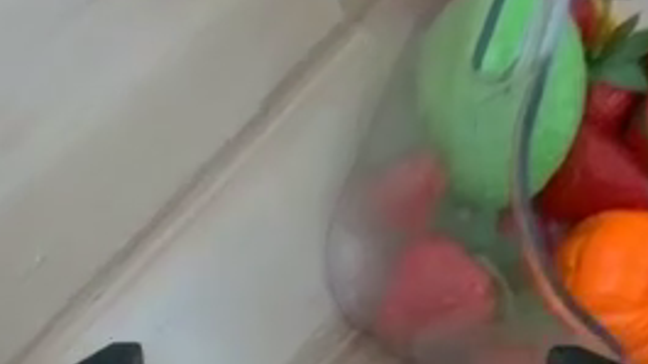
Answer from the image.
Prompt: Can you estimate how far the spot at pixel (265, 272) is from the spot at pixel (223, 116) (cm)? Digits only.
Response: 4.8

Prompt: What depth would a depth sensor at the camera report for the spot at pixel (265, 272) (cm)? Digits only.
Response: 23.1

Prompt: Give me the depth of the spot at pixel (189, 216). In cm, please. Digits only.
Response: 22.5

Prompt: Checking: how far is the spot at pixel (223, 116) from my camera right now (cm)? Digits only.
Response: 23.7

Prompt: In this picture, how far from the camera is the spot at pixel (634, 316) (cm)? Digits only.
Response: 23.6

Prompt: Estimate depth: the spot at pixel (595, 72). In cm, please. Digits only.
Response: 26.2

